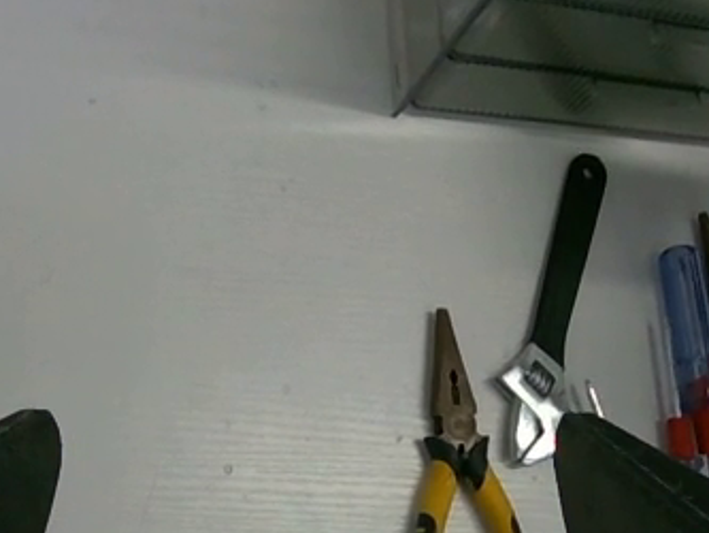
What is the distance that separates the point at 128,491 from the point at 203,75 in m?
0.21

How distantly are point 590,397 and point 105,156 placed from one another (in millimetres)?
277

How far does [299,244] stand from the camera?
0.42 metres

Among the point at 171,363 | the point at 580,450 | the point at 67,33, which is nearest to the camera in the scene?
the point at 580,450

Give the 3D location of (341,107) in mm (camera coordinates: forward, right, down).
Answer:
(452, -7, -84)

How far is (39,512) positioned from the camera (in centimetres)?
13.8

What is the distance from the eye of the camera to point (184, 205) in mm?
403

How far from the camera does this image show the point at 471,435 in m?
0.40

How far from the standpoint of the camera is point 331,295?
16.24 inches

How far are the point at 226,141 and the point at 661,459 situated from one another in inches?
13.30

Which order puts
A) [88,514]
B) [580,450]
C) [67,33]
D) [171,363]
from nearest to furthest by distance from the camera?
1. [580,450]
2. [88,514]
3. [171,363]
4. [67,33]

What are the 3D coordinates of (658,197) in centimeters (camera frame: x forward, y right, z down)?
(50.6, 18.2, -4.1)

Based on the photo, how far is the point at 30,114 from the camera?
1.289 ft

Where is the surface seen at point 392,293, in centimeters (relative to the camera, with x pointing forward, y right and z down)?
(42.4, 1.9, 1.4)

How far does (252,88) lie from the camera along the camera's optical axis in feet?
1.44

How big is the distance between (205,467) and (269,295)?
0.09 metres

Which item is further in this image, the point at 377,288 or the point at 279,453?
the point at 377,288

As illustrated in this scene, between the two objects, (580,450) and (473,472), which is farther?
(473,472)

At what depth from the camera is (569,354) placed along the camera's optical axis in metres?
0.45

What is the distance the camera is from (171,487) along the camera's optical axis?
35.5 cm

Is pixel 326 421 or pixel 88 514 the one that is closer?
pixel 88 514

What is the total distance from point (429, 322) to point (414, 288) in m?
0.02

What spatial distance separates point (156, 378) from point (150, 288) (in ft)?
0.14
